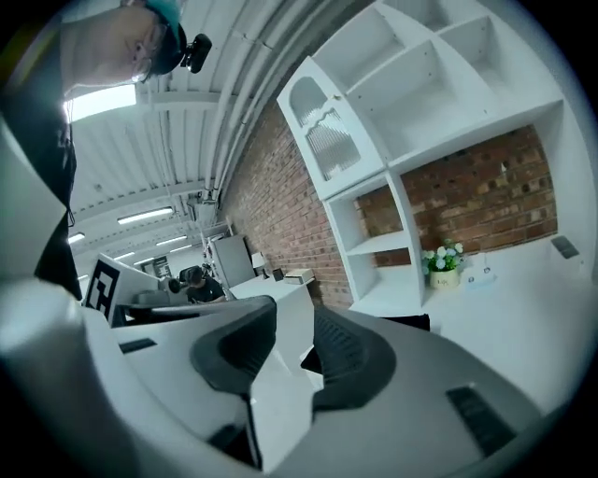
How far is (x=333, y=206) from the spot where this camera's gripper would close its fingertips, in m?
0.55

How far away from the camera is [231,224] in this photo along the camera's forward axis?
115.28 inches

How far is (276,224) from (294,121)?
3.560ft

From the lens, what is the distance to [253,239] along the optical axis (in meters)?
2.15

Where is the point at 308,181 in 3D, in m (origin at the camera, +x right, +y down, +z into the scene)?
(0.082, -0.412, 1.043)

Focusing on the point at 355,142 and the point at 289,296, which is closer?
the point at 355,142

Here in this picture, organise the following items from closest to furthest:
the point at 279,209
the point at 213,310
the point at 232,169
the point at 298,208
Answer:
the point at 213,310, the point at 298,208, the point at 279,209, the point at 232,169

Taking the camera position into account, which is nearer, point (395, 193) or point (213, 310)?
point (213, 310)

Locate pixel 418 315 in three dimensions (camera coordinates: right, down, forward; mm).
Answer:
(416, 278, 362)

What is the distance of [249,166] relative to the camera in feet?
5.63

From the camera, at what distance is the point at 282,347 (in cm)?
99.8

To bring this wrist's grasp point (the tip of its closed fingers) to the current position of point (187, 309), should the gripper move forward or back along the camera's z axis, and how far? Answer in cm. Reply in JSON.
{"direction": "back", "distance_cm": 2.6}

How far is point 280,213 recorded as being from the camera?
143.1 cm

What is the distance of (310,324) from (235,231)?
2.32 meters

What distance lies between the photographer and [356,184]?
476mm

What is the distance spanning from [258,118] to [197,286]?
6.722ft

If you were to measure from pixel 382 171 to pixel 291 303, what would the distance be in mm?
1077

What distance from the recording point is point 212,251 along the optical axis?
81.29 inches

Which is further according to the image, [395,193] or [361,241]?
[361,241]

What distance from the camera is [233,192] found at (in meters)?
2.41

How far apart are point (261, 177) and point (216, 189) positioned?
4.838 feet

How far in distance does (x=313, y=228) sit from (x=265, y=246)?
96.4 centimetres

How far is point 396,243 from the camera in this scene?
434 mm

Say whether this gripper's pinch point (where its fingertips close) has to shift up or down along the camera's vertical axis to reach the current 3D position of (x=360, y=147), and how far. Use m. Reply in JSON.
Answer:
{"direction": "up", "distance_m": 0.349}

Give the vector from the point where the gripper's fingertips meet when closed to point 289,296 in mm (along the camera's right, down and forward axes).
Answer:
(-64, 438, 968)

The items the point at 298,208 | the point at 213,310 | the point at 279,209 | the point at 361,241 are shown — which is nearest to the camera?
the point at 213,310

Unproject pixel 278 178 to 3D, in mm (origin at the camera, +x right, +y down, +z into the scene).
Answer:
(-185, -546, 1306)
